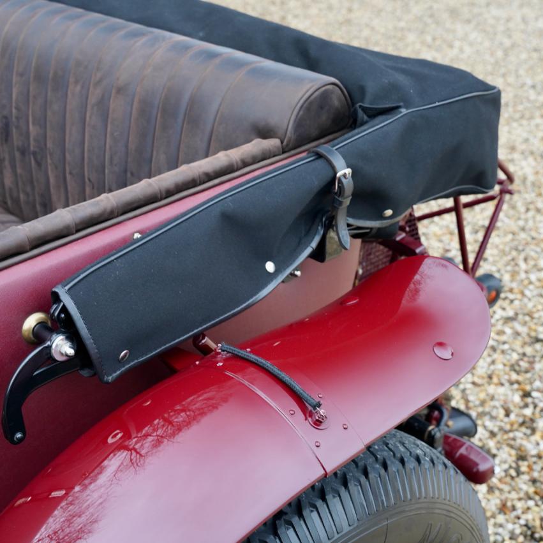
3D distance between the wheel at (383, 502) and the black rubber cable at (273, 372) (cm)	27
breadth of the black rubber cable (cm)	1
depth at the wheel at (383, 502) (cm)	161
